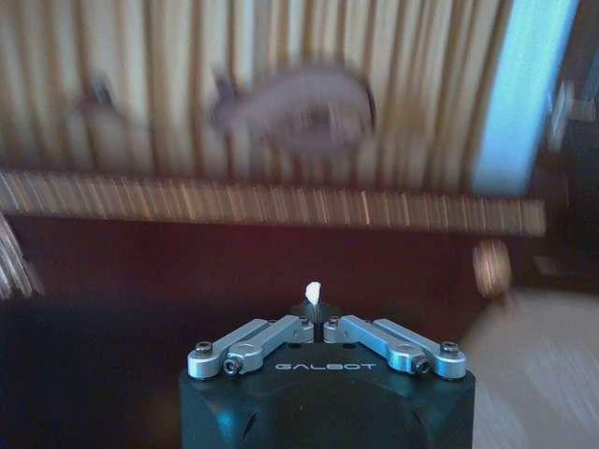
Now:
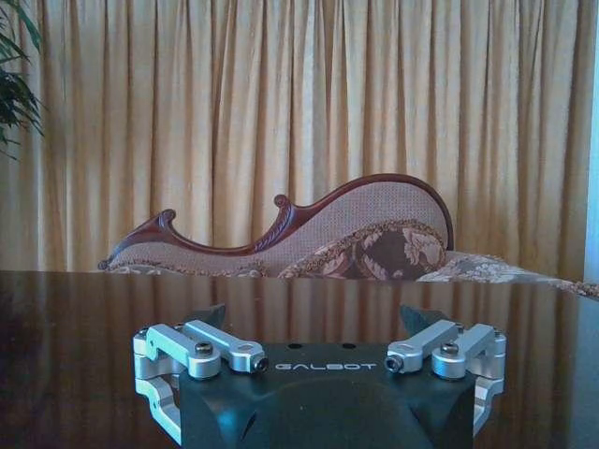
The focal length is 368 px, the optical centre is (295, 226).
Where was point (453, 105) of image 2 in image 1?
out of view
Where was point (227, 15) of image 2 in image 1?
out of view
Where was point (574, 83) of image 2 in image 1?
out of view
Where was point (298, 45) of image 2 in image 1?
out of view
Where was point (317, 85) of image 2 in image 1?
out of view
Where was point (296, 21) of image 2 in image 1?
out of view
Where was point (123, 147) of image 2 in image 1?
out of view
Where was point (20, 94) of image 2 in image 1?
out of view
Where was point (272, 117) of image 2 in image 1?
out of view
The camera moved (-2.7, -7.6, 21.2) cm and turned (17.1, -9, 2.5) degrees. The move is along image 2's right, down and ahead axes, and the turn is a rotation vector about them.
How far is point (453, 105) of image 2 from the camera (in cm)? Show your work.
Same point in image 1: out of view, so can't triangulate
Depth ≈ 222.6 cm
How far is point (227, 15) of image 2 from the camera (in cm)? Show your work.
Same point in image 1: out of view, so can't triangulate
Depth ≈ 225.6 cm
